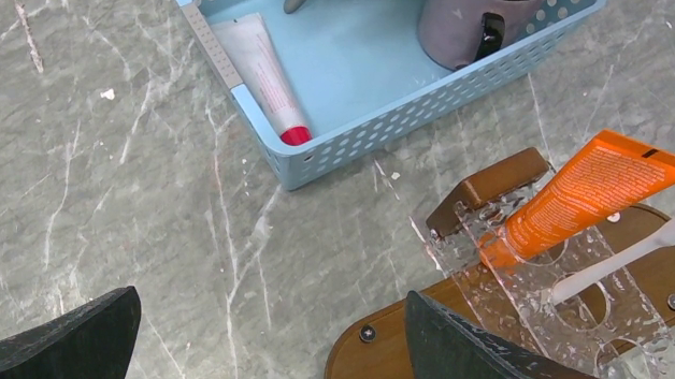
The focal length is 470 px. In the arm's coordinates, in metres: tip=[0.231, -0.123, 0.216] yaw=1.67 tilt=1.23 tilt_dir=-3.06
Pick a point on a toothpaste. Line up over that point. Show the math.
Toothpaste: pixel (620, 171)
Going straight down, the gripper lands at: (267, 363)
Error right in the picture: about 0.162 m
Error up in the picture: about 0.074 m
Picture right, in the arm's axes = (cos(yaw), sin(yaw)) = (cos(1.67), sin(1.67)) = (-0.099, 0.995)
Picture up, in the arm's axes = (-sin(yaw), cos(yaw)) = (-0.995, -0.099)
Move = error right * picture right + error up * picture up = 0.162 * (-0.099, 0.995) + 0.074 * (-0.995, -0.099) = (-0.090, 0.154) m
New position = tip + move = (0.231, -0.123) + (-0.090, 0.154) = (0.141, 0.031) m
Distance to move = sqrt((-0.090)^2 + 0.154^2) = 0.178 m
Lined up before the move (within 0.02 m)? 0.178 >= 0.02, so no
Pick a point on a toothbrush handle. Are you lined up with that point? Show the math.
Toothbrush handle: pixel (589, 275)
Going straight down, the gripper lands at: (267, 363)
Error right in the picture: about 0.165 m
Error up in the picture: about 0.035 m
Picture right, in the arm's axes = (cos(yaw), sin(yaw)) = (cos(1.67), sin(1.67)) = (-0.099, 0.995)
Picture up, in the arm's axes = (-sin(yaw), cos(yaw)) = (-0.995, -0.099)
Move = error right * picture right + error up * picture up = 0.165 * (-0.099, 0.995) + 0.035 * (-0.995, -0.099) = (-0.051, 0.161) m
New position = tip + move = (0.231, -0.123) + (-0.051, 0.161) = (0.180, 0.038) m
Distance to move = sqrt((-0.051)^2 + 0.161^2) = 0.169 m
Lined up (within 0.02 m)? 0.169 >= 0.02, so no
